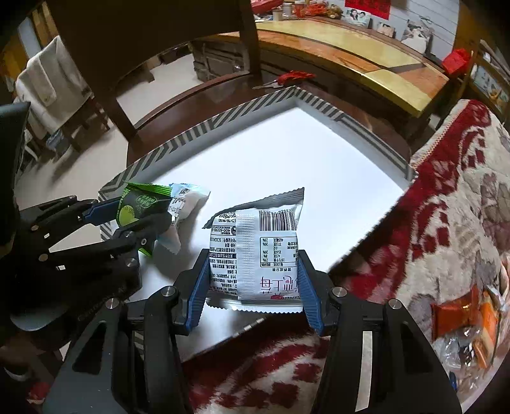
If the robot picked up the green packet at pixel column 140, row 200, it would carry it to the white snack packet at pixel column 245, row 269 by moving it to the right in the frame.
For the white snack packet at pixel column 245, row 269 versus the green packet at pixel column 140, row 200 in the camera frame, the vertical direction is down.
